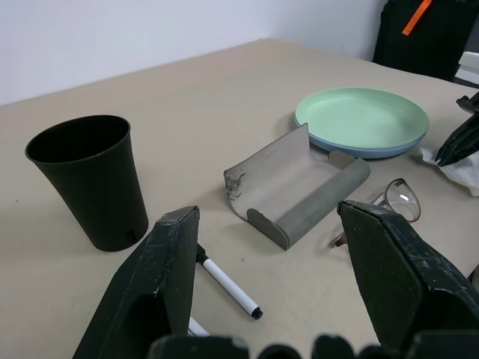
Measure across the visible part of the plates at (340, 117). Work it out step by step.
True size ≈ 18.4 cm
Endpoints: (295, 107), (424, 136)
Size in the image = √((424 − 295)² + (136 − 107)²) = 132 px
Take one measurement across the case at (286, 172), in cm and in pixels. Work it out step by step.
True size ≈ 10.4 cm
Endpoints: (264, 147), (325, 215)
Size in the image = √((325 − 264)² + (215 − 147)²) = 91 px
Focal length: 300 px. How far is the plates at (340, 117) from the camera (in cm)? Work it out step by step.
Distance from the camera = focal length × true size / size in the image = 300 × 18.4 / 132 = 41.8 cm
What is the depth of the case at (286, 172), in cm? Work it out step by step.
Distance from the camera = focal length × true size / size in the image = 300 × 10.4 / 91 = 34.3 cm
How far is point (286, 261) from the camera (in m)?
0.268
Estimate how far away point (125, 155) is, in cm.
24.0
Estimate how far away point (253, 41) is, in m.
0.877
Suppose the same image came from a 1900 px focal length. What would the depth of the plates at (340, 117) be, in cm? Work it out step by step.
Distance from the camera = focal length × true size / size in the image = 1900 × 18.4 / 132 = 264.8 cm
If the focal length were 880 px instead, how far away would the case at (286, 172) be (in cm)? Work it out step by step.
Distance from the camera = focal length × true size / size in the image = 880 × 10.4 / 91 = 100.6 cm
